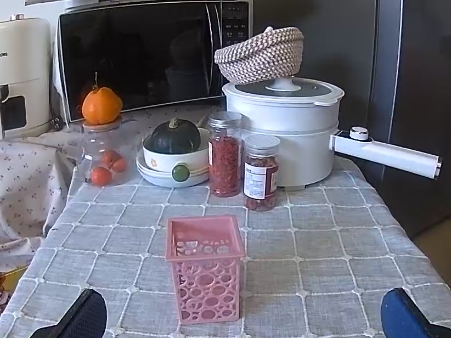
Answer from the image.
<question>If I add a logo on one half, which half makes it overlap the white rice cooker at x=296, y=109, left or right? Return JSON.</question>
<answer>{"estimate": "right"}</answer>
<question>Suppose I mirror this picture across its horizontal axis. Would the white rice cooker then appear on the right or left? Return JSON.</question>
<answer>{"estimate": "right"}</answer>
